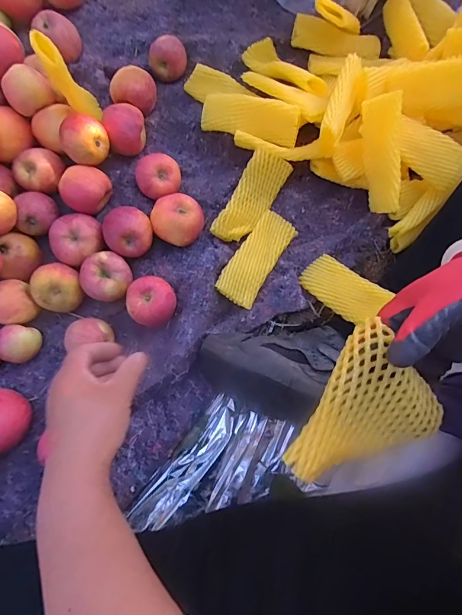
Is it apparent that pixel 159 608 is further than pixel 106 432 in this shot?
No

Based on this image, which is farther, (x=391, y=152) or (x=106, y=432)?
(x=391, y=152)

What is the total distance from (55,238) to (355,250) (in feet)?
1.469

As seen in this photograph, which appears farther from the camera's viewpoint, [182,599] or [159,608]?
[182,599]

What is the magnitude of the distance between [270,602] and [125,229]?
0.483 meters

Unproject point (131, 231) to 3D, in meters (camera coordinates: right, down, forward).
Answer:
(-0.141, -0.107, 0.539)

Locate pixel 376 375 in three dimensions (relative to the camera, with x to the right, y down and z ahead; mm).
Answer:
(115, 54, 302)

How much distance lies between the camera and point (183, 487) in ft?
1.790

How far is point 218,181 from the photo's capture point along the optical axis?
614 millimetres

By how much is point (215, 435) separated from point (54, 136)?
501 millimetres

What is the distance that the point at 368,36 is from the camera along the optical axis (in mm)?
657

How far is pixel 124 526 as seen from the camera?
1.036ft

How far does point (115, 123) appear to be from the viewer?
561mm

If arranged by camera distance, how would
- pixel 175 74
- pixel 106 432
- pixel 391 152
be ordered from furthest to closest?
1. pixel 175 74
2. pixel 391 152
3. pixel 106 432

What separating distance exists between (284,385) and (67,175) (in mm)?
421

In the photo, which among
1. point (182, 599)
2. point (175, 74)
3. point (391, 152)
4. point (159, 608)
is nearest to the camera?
point (159, 608)

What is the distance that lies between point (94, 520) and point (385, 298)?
1.316 ft

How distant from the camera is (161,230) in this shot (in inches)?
22.31

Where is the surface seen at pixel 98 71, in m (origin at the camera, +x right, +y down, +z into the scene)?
(-0.211, -0.376, 0.608)

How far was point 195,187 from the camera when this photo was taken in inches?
24.50

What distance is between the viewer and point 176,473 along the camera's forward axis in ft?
1.804

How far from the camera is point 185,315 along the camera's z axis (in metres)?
0.559

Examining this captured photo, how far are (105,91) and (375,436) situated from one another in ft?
2.101
